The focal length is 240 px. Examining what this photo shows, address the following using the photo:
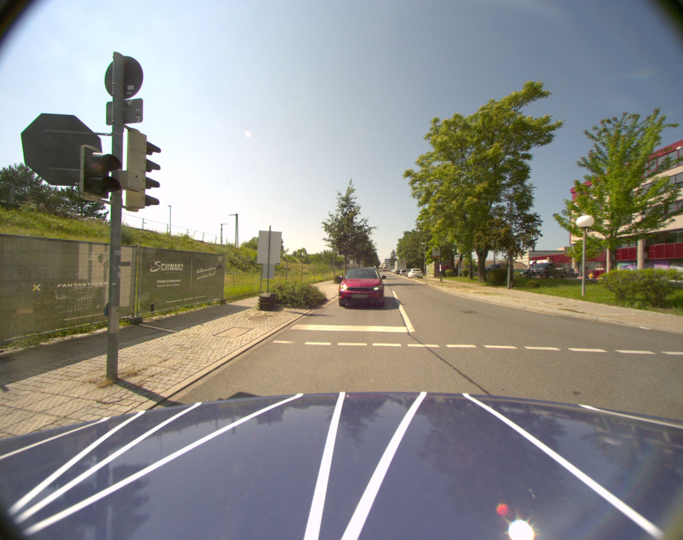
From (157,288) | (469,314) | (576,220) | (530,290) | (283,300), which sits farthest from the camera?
(530,290)

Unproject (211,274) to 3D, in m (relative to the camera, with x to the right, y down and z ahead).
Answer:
(-4.78, 0.06, 8.74)

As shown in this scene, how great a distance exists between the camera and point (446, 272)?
34847 mm

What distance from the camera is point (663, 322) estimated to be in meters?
6.37

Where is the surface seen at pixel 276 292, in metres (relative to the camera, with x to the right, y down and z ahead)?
(-2.66, 0.81, 9.65)

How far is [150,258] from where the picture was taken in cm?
634

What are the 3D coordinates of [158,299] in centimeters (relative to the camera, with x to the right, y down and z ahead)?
(-513, 75, 668)

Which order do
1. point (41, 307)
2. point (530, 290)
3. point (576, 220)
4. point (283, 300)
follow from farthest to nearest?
1. point (530, 290)
2. point (576, 220)
3. point (283, 300)
4. point (41, 307)

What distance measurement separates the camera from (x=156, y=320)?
707 centimetres

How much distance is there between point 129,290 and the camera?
5895 mm

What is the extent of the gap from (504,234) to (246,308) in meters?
14.7

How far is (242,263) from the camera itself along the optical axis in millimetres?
29663

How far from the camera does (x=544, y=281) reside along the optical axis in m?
17.1

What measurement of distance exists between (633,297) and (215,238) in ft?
154

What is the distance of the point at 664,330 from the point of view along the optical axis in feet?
19.1

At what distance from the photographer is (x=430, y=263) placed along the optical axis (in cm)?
3587

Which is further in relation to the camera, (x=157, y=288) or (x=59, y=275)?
(x=157, y=288)

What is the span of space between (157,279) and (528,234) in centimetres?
1875

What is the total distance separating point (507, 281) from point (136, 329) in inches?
813

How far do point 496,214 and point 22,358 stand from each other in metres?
24.2

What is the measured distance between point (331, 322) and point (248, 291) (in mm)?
6246

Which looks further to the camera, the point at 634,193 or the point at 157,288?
the point at 634,193

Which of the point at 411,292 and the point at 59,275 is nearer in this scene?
the point at 59,275
